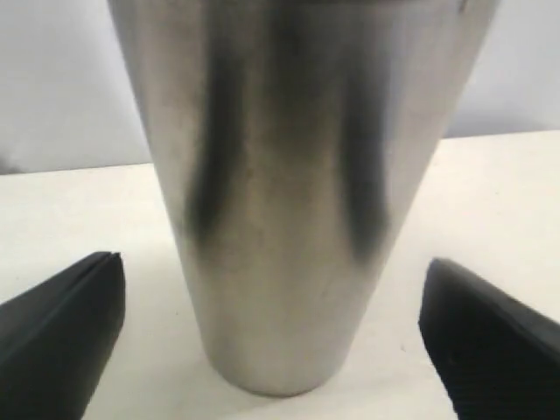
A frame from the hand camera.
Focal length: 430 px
Q1. Tell me how far into the scene the spot at <23, 43> sits, measured from the camera. In m, please.
A1. 0.220 m

Q2. The spot at <492, 179> further away than the spot at <558, 234>?
A2. Yes

Q3. Compared to the spot at <352, 350>, how much farther from the lens is the spot at <501, 66>, in m?
A3. 0.119 m

Q4. Is it more than 0.1 m from the camera to the spot at <93, 26>?
A4. Yes

Q5. Distance of the spot at <207, 359> from the lens, in m?
A5. 0.176 m

Q6. how far apart the spot at <207, 359> and the spot at <93, 26>
In m, please.
A6. 0.173 m

